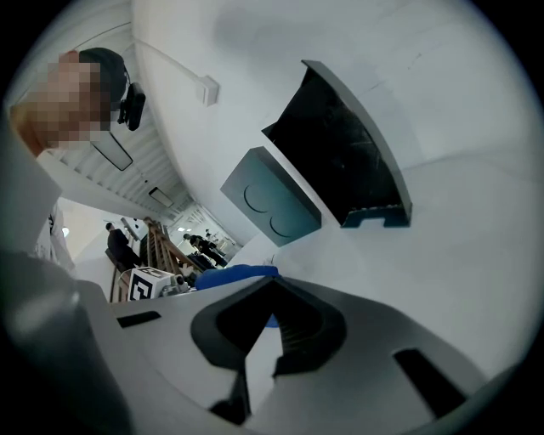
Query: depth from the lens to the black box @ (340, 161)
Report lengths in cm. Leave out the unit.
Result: 19
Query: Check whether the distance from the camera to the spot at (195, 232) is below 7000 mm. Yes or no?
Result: yes
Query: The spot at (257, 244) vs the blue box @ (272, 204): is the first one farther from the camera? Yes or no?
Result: yes
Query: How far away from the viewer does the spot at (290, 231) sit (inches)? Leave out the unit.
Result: 13
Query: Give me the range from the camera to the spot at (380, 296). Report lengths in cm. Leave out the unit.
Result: 10
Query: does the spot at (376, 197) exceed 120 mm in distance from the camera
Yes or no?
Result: yes
